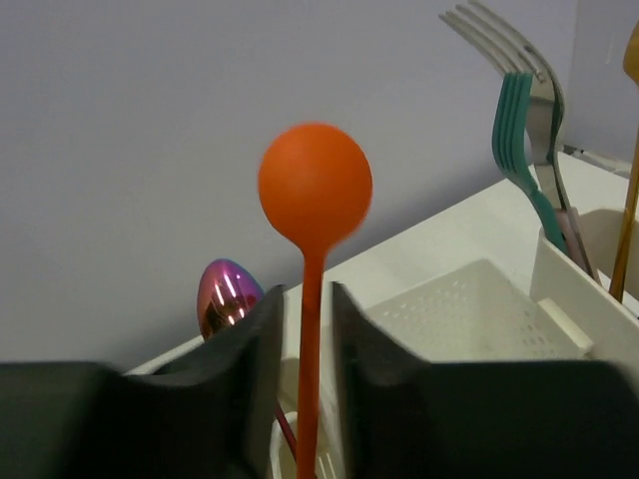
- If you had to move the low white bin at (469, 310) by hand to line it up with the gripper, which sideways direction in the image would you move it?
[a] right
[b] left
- b
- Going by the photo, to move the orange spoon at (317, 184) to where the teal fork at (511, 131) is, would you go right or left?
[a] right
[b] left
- a
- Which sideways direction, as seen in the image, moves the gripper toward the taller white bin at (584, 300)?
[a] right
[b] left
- a
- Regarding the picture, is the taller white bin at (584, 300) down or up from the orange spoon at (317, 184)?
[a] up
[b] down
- b
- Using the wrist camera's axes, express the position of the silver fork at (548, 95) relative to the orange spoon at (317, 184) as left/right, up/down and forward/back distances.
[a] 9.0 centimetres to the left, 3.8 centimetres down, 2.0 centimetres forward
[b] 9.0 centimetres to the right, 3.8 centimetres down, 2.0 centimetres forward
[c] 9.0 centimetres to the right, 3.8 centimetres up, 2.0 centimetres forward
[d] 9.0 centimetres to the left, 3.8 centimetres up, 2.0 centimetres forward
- c
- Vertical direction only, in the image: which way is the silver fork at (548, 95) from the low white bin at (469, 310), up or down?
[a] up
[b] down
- a
